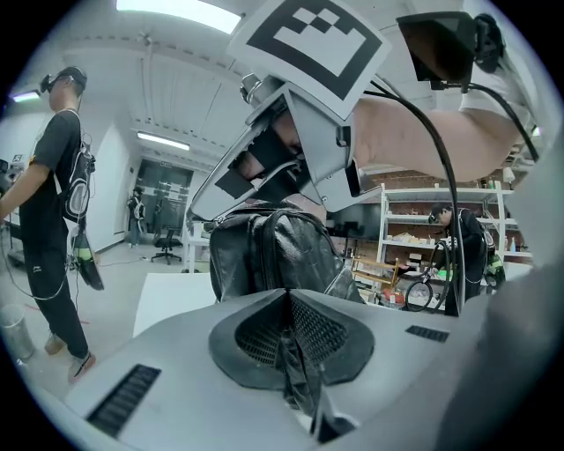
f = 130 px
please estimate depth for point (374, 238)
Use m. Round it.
~2.22 metres.
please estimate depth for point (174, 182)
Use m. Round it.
~3.43 metres.
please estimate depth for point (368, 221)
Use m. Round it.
~2.32 metres.
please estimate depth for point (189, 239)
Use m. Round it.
~1.31 metres.
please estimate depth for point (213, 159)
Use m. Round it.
~3.46 metres.
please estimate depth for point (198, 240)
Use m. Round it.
~1.36 metres.
